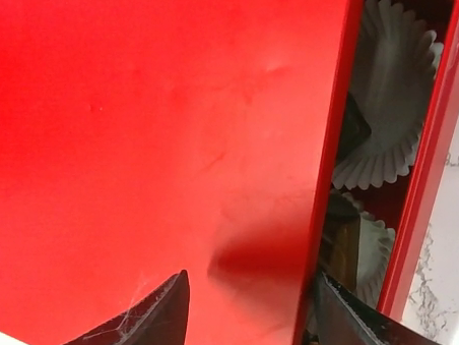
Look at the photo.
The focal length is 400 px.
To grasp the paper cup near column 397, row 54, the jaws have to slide right.
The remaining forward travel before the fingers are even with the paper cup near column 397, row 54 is 8 cm.
